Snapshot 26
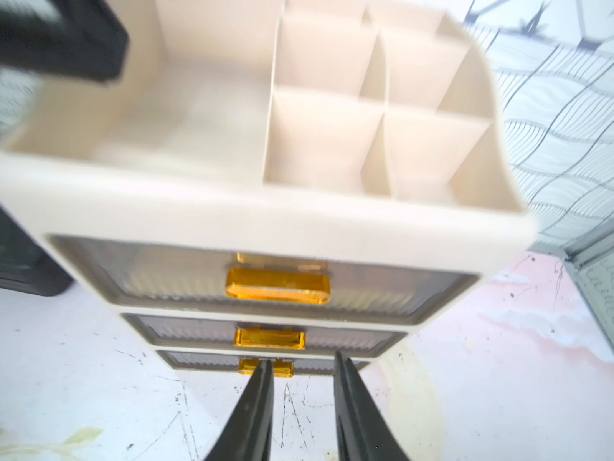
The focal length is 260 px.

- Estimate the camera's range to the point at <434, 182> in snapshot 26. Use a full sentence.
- The distance from the camera to the point at <434, 182> in snapshot 26 is 145 millimeters.
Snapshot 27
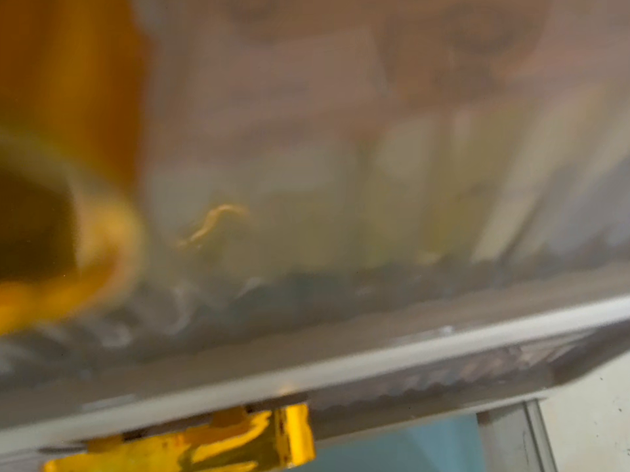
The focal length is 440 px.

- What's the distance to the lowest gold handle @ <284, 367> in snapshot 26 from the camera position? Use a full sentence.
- The lowest gold handle @ <284, 367> in snapshot 26 appears at a camera distance of 231 millimeters.
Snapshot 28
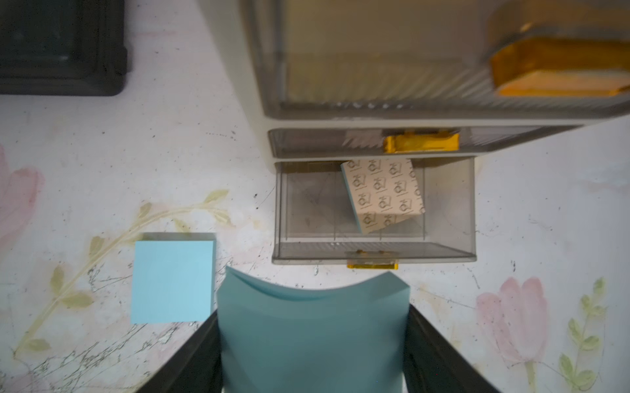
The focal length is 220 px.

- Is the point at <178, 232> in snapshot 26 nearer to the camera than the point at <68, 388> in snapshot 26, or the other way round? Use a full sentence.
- Comparing how far the point at <68, 388> in snapshot 26 and the point at <178, 232> in snapshot 26 are from the camera, the nearer is the point at <178, 232> in snapshot 26.
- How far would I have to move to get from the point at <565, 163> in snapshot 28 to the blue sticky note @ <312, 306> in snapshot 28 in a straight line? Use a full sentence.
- The actual distance between the point at <565, 163> in snapshot 28 and the blue sticky note @ <312, 306> in snapshot 28 is close to 436 millimeters.
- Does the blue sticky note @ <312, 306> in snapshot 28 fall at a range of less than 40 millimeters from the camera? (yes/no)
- no
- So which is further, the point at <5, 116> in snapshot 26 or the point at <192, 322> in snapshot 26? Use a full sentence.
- Depth comparison of the point at <5, 116> in snapshot 26 and the point at <192, 322> in snapshot 26: the farther is the point at <5, 116> in snapshot 26.
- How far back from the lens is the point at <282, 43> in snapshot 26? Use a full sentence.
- The scene depth at the point at <282, 43> in snapshot 26 is 137 millimeters.
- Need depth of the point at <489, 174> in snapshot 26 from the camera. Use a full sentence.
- By my estimate, the point at <489, 174> in snapshot 26 is 123 millimeters from the camera.
